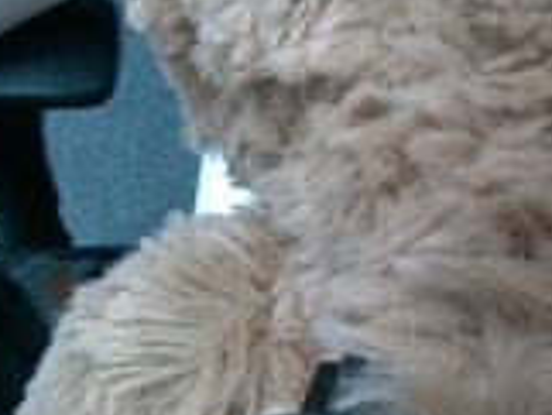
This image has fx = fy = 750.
The distance between the lens and the spot at pixel column 66, row 258 is 25 inches.
The distance between the lens and the spot at pixel column 8, row 214 is 26 inches.
The distance between the lens and the spot at pixel column 46, row 60 is 19 inches.
The distance between the lens and the spot at pixel column 84, row 197 is 50 inches.
